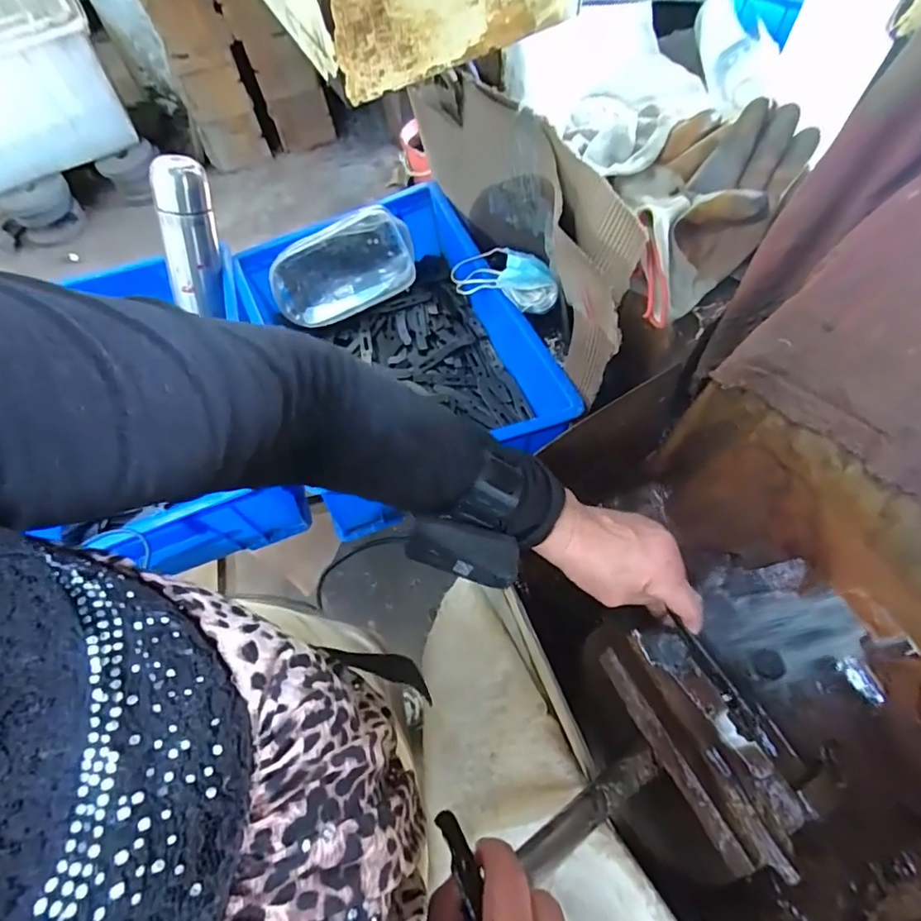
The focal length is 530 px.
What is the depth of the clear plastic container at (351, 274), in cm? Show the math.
Endpoints: (275, 302), (410, 235)
True size ≈ 21.1 cm
Size in pixels = √((410 − 275)² + (302 − 235)²) = 151 px
Depth = focal length × true size ÷ size in pixels = 530 × 21.1 ÷ 151 = 74.1 cm
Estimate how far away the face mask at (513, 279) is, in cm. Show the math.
Endpoints: (451, 271), (557, 302)
True size ≈ 13.2 cm
Size in pixels = √((557 − 451)² + (302 − 271)²) = 110 px
Depth = focal length × true size ÷ size in pixels = 530 × 13.2 ÷ 110 = 63.6 cm
